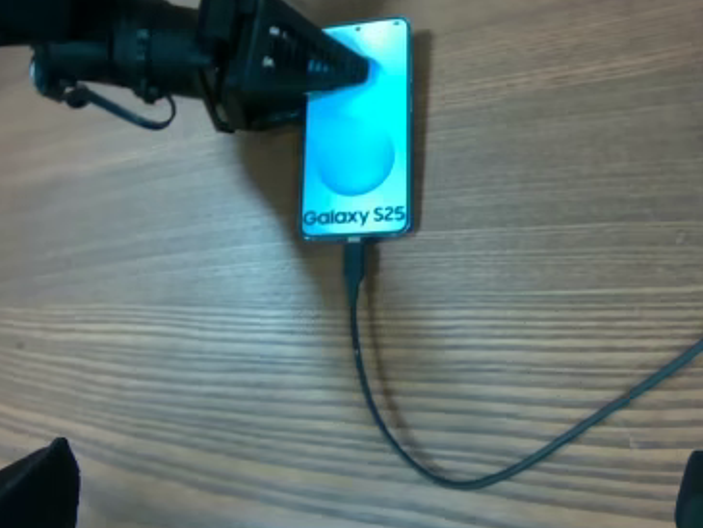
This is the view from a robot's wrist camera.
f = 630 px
Prompt: Estimate the distance from the camera to the spot at pixel (644,52). Report lengths in metres. Tell me briefly.
Response: Roughly 0.328 m.

Prompt: The spot at pixel (644,332) vs the spot at pixel (210,187): is the first one farther from the camera? Write 1 for yes and 0 for no.
Response: 0

Prompt: Let me know the depth of the spot at pixel (663,399). Report lengths in metres. Tell me briefly.
Response: Close to 0.282 m.

Prompt: For this image, determine the depth of the spot at pixel (47,376). Report lengths in metres. Answer in a sentence.
Response: It's about 0.505 m away.

Prompt: Depth estimate for the spot at pixel (451,118), please. Report lengths in metres. Tell me briefly.
Response: Approximately 0.379 m.

Prompt: does the spot at pixel (339,122) exceed 0.2 m in distance from the camera
Write 1 for yes and 0 for no.
Response: 1

